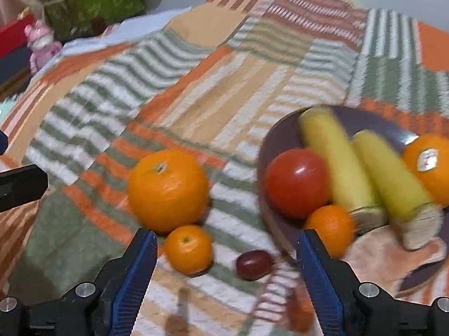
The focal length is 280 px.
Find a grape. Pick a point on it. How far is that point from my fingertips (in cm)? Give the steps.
Where the fingertips would meet: at (227, 244), depth: about 12.9 cm
Grape: at (255, 264), depth: about 17.9 cm
Ahead = object depth - fingertip depth = 17.9 - 12.9 = 5.0 cm
Right of the fingertips: about 1.9 cm
Down from the fingertips: about 2.9 cm
Straight-line distance = sqrt(ahead^2 + right^2 + down^2) = sqrt(5.0^2 + 1.9^2 + 2.9^2) = 6.1 cm
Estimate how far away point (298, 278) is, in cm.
18.1
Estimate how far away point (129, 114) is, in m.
0.284
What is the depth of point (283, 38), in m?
0.404
